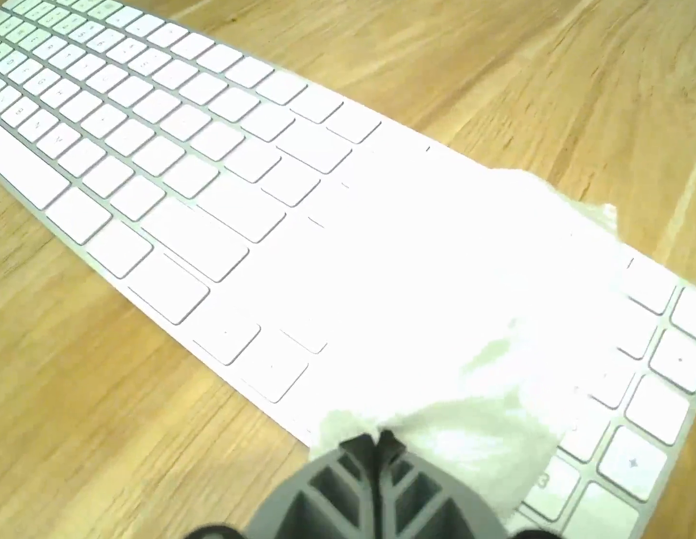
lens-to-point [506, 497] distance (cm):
11.1
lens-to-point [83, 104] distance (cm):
20.3
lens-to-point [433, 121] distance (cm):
19.9
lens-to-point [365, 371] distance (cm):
13.1
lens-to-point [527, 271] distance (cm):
14.1
